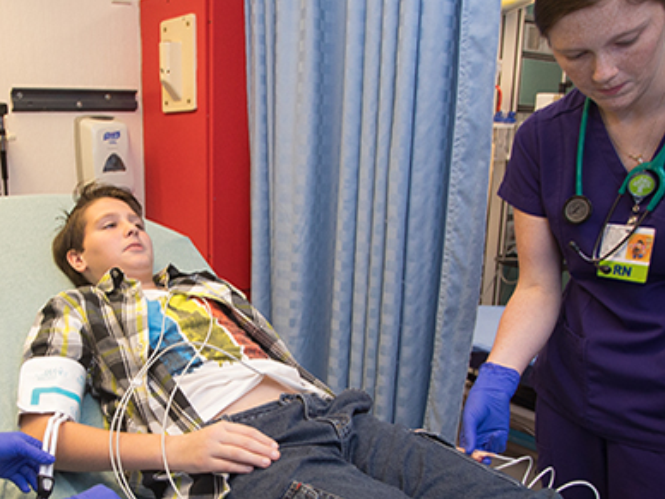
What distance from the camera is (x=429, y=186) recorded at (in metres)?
1.78

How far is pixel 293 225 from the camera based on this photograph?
207cm

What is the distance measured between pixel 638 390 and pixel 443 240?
2.28 feet

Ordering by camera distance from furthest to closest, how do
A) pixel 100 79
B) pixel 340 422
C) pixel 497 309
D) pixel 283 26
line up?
pixel 497 309 > pixel 100 79 > pixel 283 26 > pixel 340 422

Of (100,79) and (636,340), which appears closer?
(636,340)

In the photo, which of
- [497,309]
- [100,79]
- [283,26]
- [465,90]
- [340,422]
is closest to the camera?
[340,422]

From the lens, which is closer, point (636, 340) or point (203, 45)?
point (636, 340)

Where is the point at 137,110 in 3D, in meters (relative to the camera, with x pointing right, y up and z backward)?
(-0.84, 0.60, -2.59)

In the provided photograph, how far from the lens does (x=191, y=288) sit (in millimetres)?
1565

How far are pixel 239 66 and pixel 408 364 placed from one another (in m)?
1.18

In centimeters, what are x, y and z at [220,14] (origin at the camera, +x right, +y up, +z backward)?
(-40, 82, -216)

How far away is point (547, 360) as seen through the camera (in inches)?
54.8

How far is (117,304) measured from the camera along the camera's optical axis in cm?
140

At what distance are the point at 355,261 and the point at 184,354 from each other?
2.55ft

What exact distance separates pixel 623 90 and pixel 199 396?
93 centimetres

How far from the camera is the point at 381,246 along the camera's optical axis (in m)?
1.90

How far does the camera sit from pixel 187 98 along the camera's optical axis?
2.25 metres

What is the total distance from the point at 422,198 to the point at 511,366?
1.89 feet

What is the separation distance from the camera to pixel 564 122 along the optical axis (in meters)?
1.31

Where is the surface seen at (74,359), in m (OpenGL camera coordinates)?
(-0.54, -0.23, -1.23)

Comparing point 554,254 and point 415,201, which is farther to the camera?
point 415,201

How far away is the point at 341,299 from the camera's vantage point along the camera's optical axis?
6.66 ft

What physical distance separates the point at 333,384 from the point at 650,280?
3.59 feet
